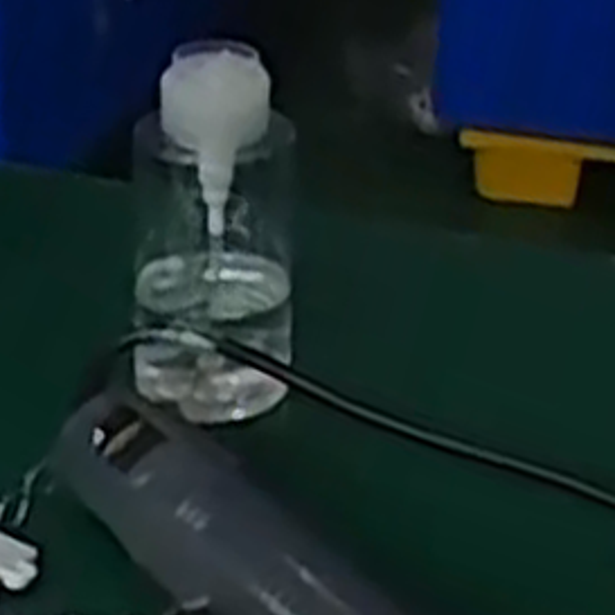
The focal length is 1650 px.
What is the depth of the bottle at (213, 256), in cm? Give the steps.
Edge pixels: (213, 39), (213, 424)
Actual span ≈ 15.0 cm
Span in pixels = 424 − 39 = 385 px
Distance from the camera = focal length × actual span / span in pixels = 1650 × 15.0 / 385 = 64.3 cm
